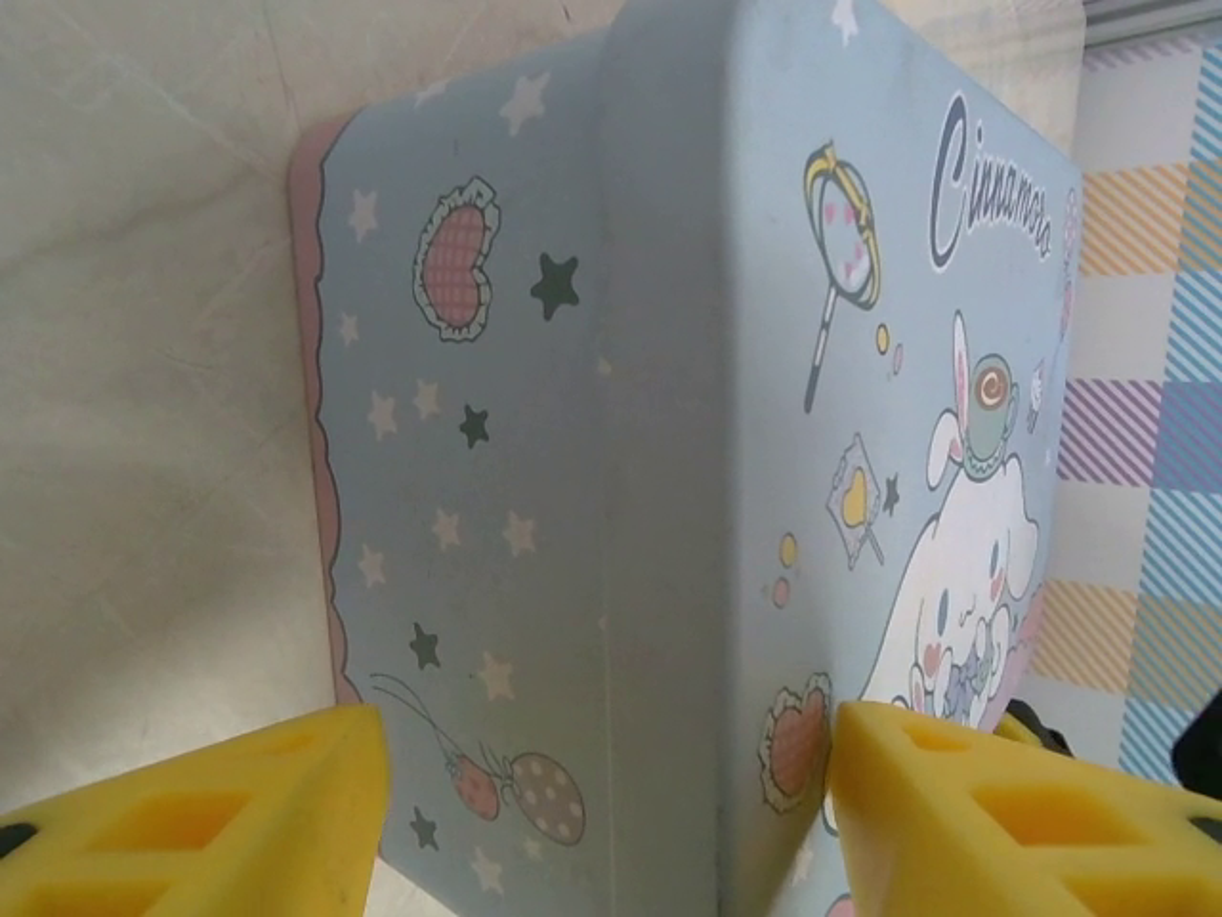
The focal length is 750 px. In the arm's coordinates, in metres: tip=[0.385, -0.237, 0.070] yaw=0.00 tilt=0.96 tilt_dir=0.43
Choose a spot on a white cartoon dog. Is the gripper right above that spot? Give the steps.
White cartoon dog: pixel (940, 663)
Spot straight below the gripper: (606, 744)
Gap right in the image ~ 0.062 m
Gap up in the image ~ -0.003 m
Image right, in the arm's axes = (cos(yaw), sin(yaw)) = (cos(0.00), sin(0.00)) = (1.000, 0.000)
Image up, in the arm's axes = (-sin(yaw), cos(yaw)) = (0.000, 1.000)
Move = gap right * image right + gap up * image up = 0.062 * (1.000, 0.000) + (-0.003) * (0.000, 1.000) = (0.062, -0.003) m
New position = tip + move = (0.385, -0.237) + (0.062, -0.003) = (0.447, -0.240) m
Distance to move = sqrt(0.062**2 + (-0.003)**2) = 0.062 m
Lined up (within 0.02 m)? 0.062 >= 0.02, so no
